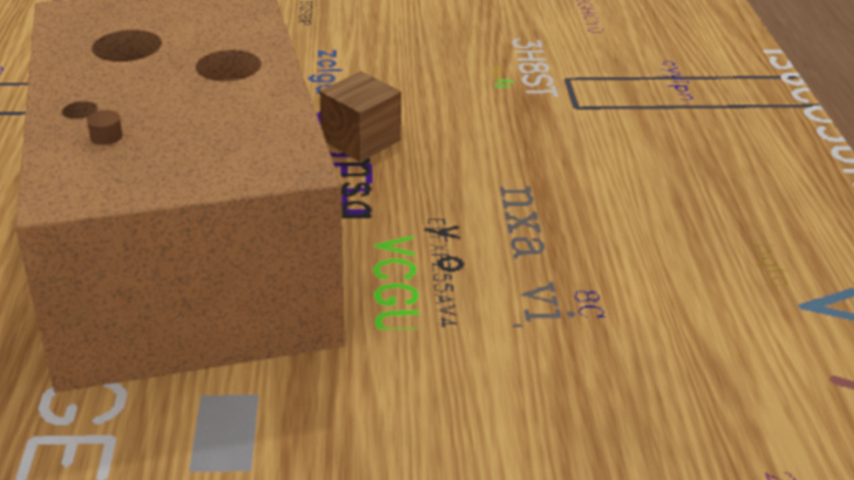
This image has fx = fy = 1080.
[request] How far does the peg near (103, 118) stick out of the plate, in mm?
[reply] 7 millimeters
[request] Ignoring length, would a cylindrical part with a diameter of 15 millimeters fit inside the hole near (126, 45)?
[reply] yes
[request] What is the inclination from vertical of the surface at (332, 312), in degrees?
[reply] 0 degrees
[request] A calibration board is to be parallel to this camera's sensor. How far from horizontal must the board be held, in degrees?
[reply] 52 degrees
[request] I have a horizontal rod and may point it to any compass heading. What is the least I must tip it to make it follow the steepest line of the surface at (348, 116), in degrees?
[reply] 89 degrees
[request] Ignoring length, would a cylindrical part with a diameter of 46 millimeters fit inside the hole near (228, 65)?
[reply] no
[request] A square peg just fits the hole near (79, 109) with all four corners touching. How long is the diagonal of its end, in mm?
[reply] 11 millimeters
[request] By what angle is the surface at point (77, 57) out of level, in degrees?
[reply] 0 degrees
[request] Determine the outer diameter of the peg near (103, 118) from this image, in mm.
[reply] 10 millimeters
